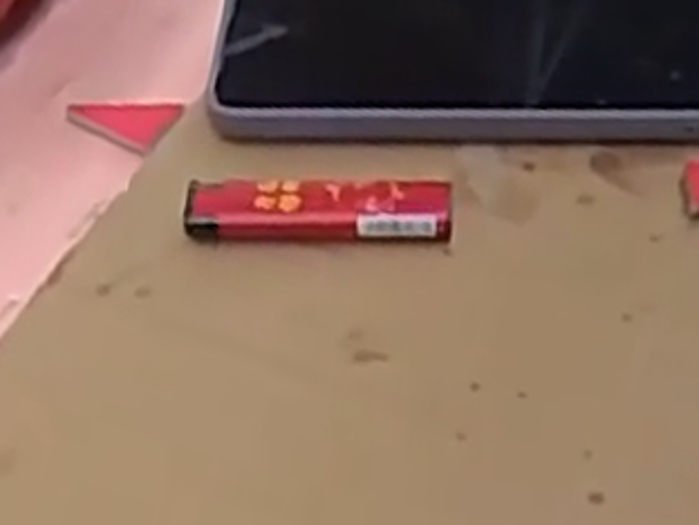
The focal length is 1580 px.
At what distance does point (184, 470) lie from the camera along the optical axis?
0.40 metres

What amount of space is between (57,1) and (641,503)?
0.27 meters

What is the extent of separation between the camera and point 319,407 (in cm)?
41.1

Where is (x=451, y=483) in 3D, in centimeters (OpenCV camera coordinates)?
(2.5, 5.4, 39.4)

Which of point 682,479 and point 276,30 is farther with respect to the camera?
point 276,30

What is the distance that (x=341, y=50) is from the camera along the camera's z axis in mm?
482

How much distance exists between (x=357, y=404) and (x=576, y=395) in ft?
0.18

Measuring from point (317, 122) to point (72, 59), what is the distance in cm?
9.6

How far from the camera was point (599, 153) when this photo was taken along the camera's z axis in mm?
464

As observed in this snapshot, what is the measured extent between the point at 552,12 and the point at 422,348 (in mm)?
135

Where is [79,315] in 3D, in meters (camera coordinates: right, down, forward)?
(-0.075, 0.015, 0.436)

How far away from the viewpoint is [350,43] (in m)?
0.48

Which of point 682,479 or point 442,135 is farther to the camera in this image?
point 442,135

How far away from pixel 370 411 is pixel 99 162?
0.423ft

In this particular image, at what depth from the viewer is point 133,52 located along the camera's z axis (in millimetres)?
514

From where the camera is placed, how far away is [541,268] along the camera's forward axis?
0.44 meters

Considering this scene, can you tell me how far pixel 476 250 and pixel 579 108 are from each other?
2.14 inches

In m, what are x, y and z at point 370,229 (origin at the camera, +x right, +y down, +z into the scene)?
(0.006, -0.009, 0.440)

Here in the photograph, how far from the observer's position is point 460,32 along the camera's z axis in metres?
0.49

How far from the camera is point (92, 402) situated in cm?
41.3
